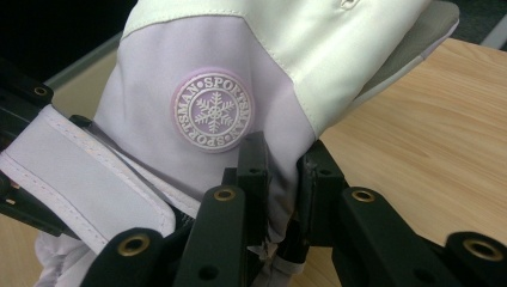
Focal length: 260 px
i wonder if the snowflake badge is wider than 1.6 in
no
